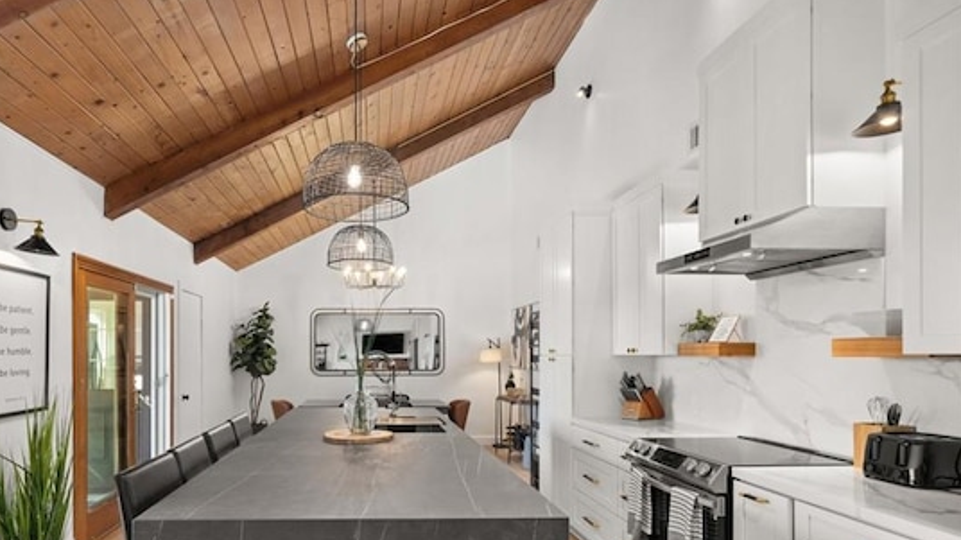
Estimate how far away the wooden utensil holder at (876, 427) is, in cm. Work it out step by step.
Edges: (851, 430), (915, 430)
Actual span ~ 23.5 cm
Span in the image = 915 - 851 = 64 px
Focal length ~ 650 px
Depth = focal length * actual span / span in the image = 650 * 23.5 / 64 = 238.7 cm
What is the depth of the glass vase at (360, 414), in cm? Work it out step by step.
Edges: (360, 390), (360, 434)
Actual span ~ 20.6 cm
Span in the image = 434 - 390 = 44 px
Depth = focal length * actual span / span in the image = 650 * 20.6 / 44 = 304.3 cm
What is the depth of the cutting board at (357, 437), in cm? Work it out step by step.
Edges: (323, 436), (393, 436)
Actual span ~ 32.3 cm
Span in the image = 393 - 323 = 70 px
Depth = focal length * actual span / span in the image = 650 * 32.3 / 70 = 299.9 cm
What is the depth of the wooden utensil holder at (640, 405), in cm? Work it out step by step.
Edges: (621, 408), (663, 408)
Actual span ~ 28.2 cm
Span in the image = 663 - 621 = 42 px
Depth = focal length * actual span / span in the image = 650 * 28.2 / 42 = 436.4 cm
